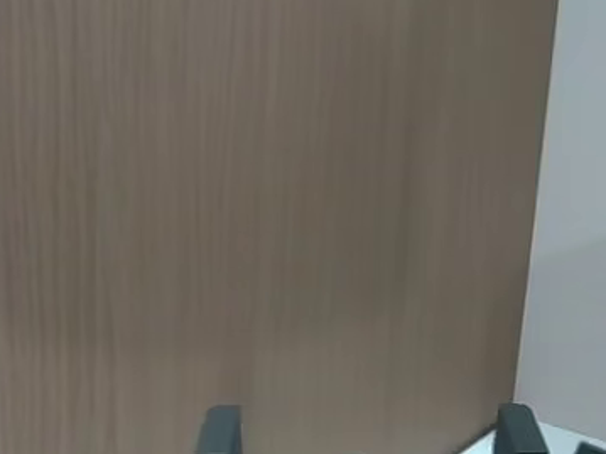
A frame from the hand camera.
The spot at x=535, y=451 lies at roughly 6 inches from the camera.
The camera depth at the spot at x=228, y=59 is 15 inches.
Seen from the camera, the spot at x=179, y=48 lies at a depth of 14 inches.
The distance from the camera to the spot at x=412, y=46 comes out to 20 inches.
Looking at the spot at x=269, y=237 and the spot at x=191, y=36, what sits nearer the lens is the spot at x=191, y=36.
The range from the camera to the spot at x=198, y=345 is 15 inches.
